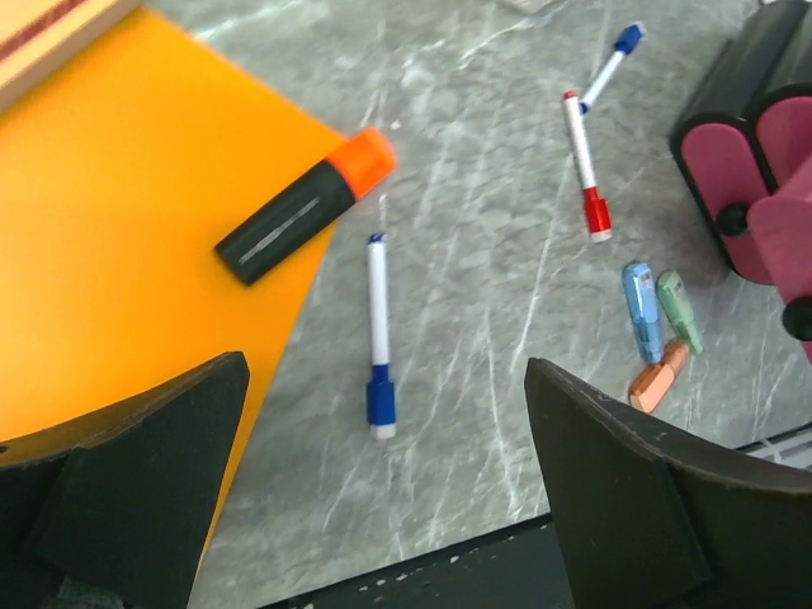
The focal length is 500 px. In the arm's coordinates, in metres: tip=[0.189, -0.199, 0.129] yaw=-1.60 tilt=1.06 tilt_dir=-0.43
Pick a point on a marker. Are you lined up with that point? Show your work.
Marker: at (599, 221)
Where the gripper would land if it went straight down: (260, 352)
Error right in the picture ≈ 0.245 m
Error up in the picture ≈ 0.094 m
Picture right, in the arm's axes = (cos(yaw), sin(yaw)) = (cos(-1.60), sin(-1.60)) = (-0.029, -1.000)
Picture up, in the arm's axes = (-sin(yaw), cos(yaw)) = (1.000, -0.029)
Move = error right * picture right + error up * picture up = 0.245 * (-0.029, -1.000) + 0.094 * (1.000, -0.029) = (0.087, -0.248) m
Goal = tip + move = (0.189, -0.199) + (0.087, -0.248) = (0.276, -0.447) m
Distance to move = sqrt(0.087^2 + (-0.248)^2) = 0.263 m
Lined up (within 0.02 m)? 0.263 >= 0.02, so no
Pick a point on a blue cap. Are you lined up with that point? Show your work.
Blue cap: at (632, 34)
Where the gripper would land if it went straight down: (260, 352)
Error right in the picture ≈ 0.284 m
Error up in the picture ≈ 0.249 m
Picture right, in the arm's axes = (cos(yaw), sin(yaw)) = (cos(-1.60), sin(-1.60)) = (-0.029, -1.000)
Picture up, in the arm's axes = (-sin(yaw), cos(yaw)) = (1.000, -0.029)
Move = error right * picture right + error up * picture up = 0.284 * (-0.029, -1.000) + 0.249 * (1.000, -0.029) = (0.241, -0.291) m
Goal = tip + move = (0.189, -0.199) + (0.241, -0.291) = (0.430, -0.490) m
Distance to move = sqrt(0.241^2 + (-0.291)^2) = 0.378 m
Lined up (within 0.02 m)? 0.378 >= 0.02, so no
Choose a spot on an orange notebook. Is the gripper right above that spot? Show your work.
Orange notebook: at (142, 152)
Where the gripper would land if it went straight down: (260, 352)
Error right in the picture ≈ -0.056 m
Error up in the picture ≈ 0.087 m
Picture right, in the arm's axes = (cos(yaw), sin(yaw)) = (cos(-1.60), sin(-1.60)) = (-0.029, -1.000)
Picture up, in the arm's axes = (-sin(yaw), cos(yaw)) = (1.000, -0.029)
Move = error right * picture right + error up * picture up = -0.056 * (-0.029, -1.000) + 0.087 * (1.000, -0.029) = (0.089, 0.053) m
Goal = tip + move = (0.189, -0.199) + (0.089, 0.053) = (0.278, -0.146) m
Distance to move = sqrt(0.089^2 + 0.053^2) = 0.104 m
Lined up (within 0.02 m)? 0.104 >= 0.02, so no
